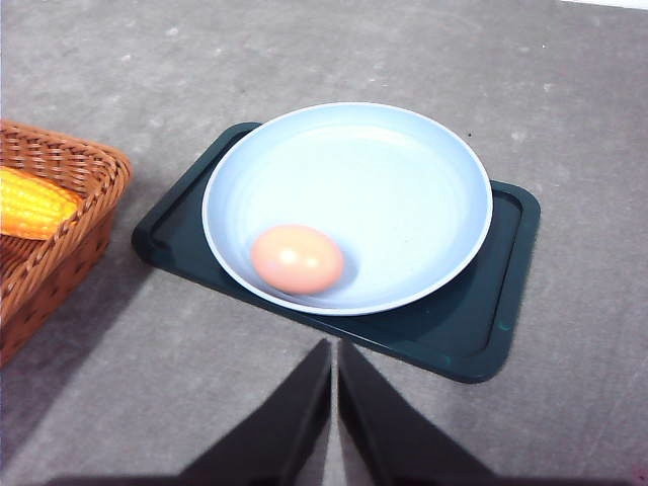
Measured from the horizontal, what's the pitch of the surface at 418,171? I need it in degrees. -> approximately 17°
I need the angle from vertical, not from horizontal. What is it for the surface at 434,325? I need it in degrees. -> approximately 89°
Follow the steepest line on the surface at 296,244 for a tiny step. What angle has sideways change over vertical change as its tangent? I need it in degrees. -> approximately 79°
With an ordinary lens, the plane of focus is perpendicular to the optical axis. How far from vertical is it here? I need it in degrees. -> approximately 50°
